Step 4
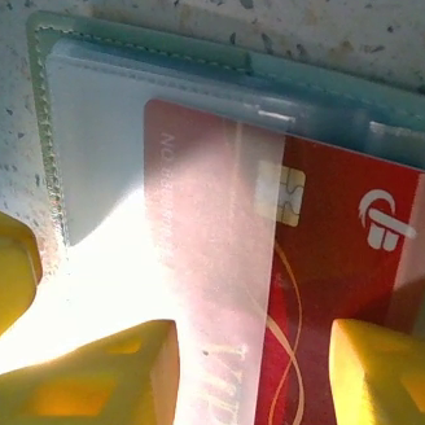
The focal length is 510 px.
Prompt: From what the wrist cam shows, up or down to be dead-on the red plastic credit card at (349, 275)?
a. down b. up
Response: b

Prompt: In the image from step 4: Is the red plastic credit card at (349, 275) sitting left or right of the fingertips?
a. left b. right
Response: b

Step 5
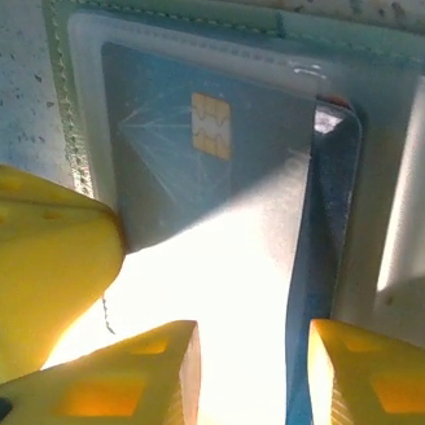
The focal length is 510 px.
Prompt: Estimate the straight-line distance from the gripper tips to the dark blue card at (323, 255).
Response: 2.1 centimetres.

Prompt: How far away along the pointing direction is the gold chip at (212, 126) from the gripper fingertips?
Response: 1.7 centimetres.

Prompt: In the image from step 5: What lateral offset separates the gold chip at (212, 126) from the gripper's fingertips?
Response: Left: 0.8 centimetres.

